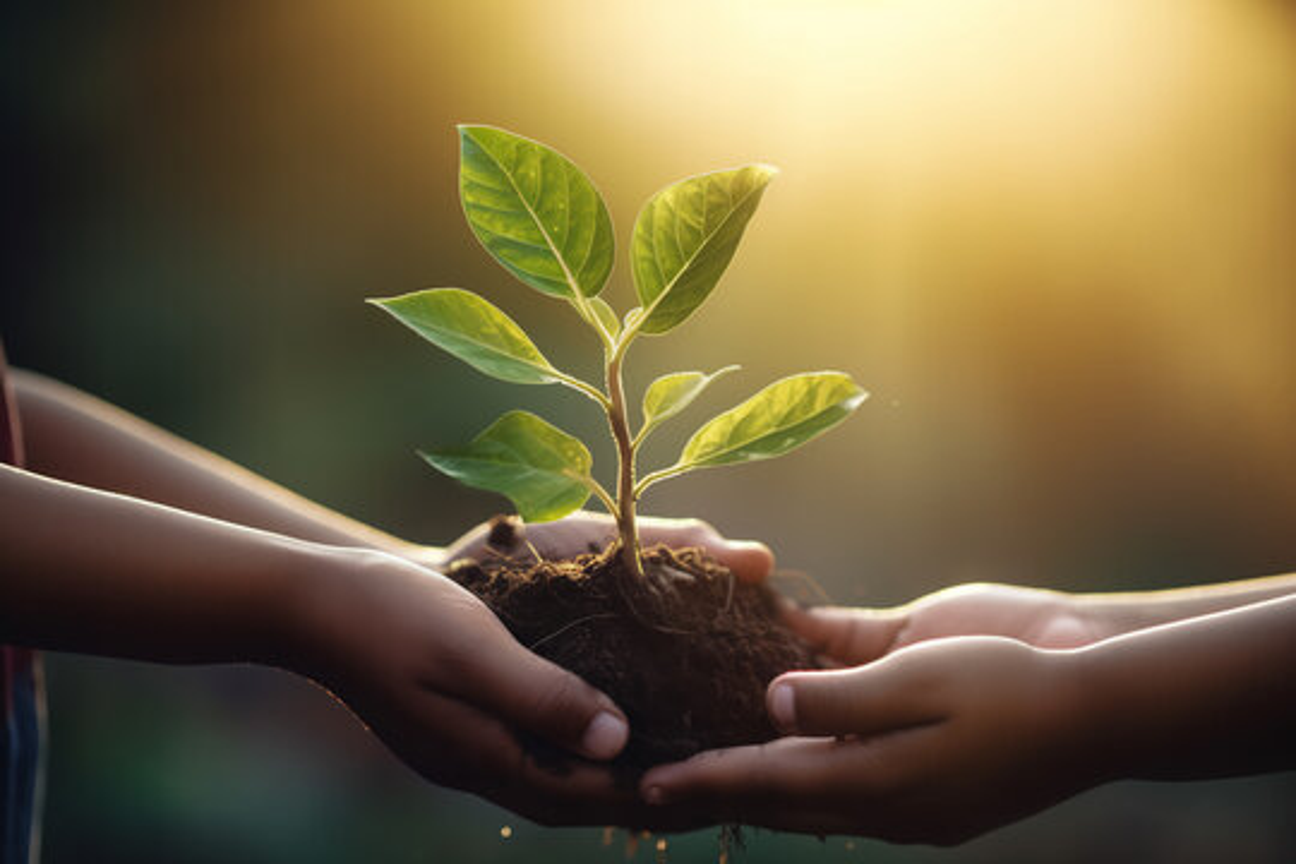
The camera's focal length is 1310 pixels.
How much does the clump of soil at x=646, y=639 measure along its longest side, in cm? Return JSON.

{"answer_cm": 12.3}

What's the actual width across the young plant, in cm? Return JSON.

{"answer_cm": 16.0}

What depth does the camera see the young plant at, in cm? Return JSON.

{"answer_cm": 47.7}

Find the depth of the clump of soil at x=646, y=639. Measure in cm. Return JSON.

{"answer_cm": 48.1}

